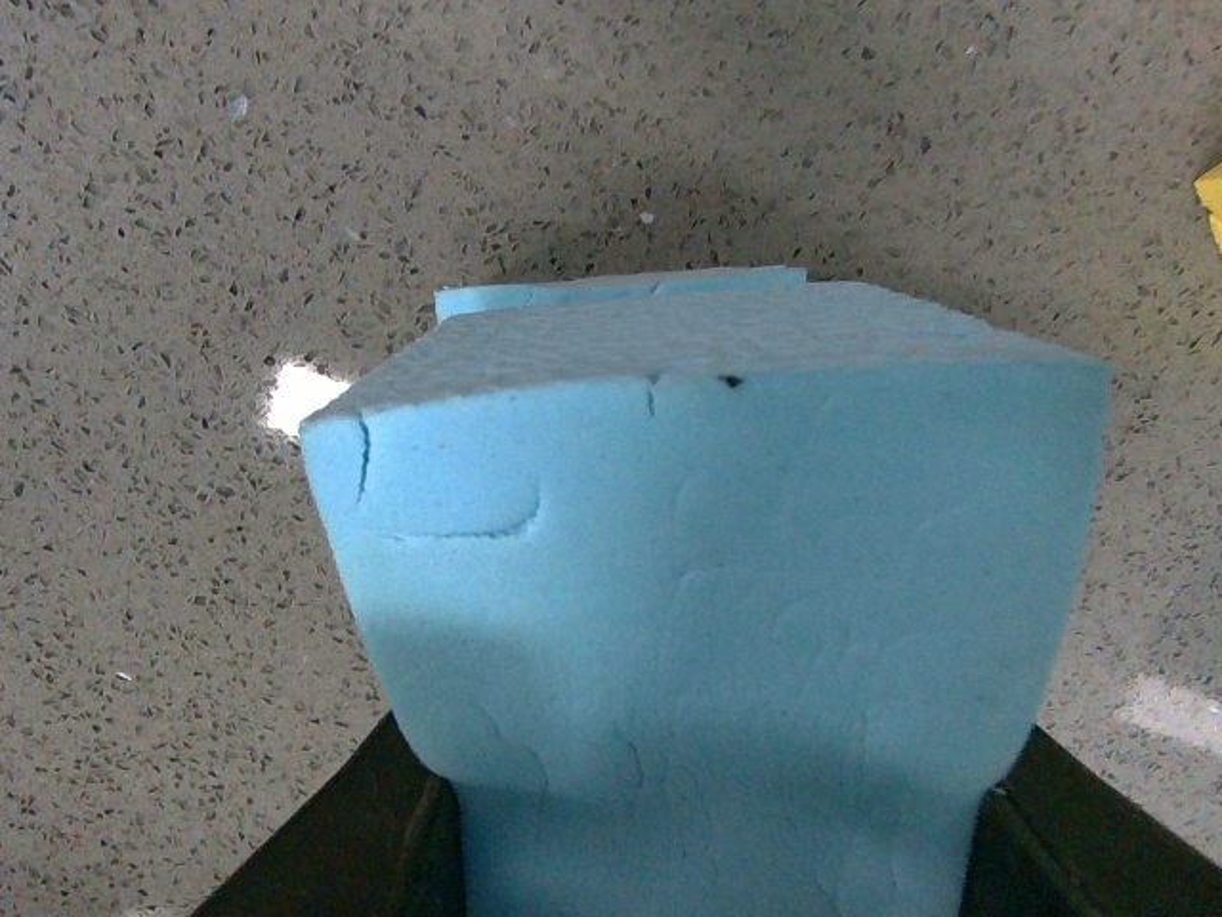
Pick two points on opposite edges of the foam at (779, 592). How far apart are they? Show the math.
True span ≈ 5.8 cm
Edge pixels: (348, 592), (1074, 592)
Span in pixels = 1074 − 348 = 726 px
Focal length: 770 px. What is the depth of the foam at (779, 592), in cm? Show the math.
Distance from the camera = focal length × true span / span in pixels = 770 × 5.8 / 726 = 6.2 cm
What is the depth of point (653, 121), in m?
0.172
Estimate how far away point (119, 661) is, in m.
0.188
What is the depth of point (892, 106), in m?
0.176
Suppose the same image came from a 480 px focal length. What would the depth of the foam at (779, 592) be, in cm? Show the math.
Distance from the camera = focal length × true span / span in pixels = 480 × 5.8 / 726 = 3.8 cm
